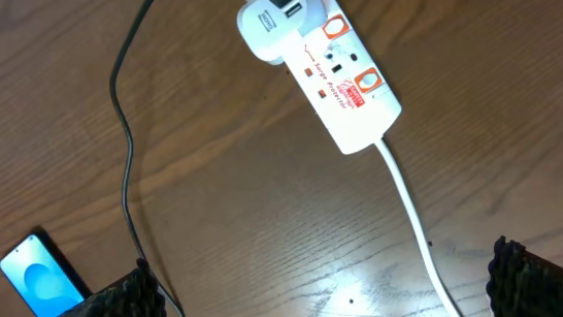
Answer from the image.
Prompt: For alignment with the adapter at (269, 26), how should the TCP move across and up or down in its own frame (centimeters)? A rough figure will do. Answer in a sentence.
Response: Aligning the claw with the adapter at (269, 26) in the gripper frame takes 4cm left and 6cm up.

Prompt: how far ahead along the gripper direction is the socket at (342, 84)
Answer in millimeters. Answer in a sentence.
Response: Along where the gripper points, the separation between its tips and the socket at (342, 84) is 220mm.

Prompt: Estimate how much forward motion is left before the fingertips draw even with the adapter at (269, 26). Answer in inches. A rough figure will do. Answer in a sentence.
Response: To be level with the adapter at (269, 26), the gripper must still advance 8in.

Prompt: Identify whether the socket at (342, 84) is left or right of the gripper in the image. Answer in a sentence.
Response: In this image, the socket at (342, 84) sits on the gripper's right.

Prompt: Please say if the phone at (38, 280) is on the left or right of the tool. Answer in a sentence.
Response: To reach the phone at (38, 280), the hand has to go left.

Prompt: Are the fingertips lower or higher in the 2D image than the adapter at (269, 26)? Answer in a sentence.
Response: In the 2D image, the fingertips appear lower than the adapter at (269, 26).

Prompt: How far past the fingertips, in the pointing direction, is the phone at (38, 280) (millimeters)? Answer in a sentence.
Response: The forward offset of the phone at (38, 280) from the gripper's fingertips along the gripper's axis is 222mm.

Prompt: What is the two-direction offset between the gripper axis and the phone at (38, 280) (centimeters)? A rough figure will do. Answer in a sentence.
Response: To line the gripper up with the phone at (38, 280) in its own frame, it should move 32cm left and 21cm down.

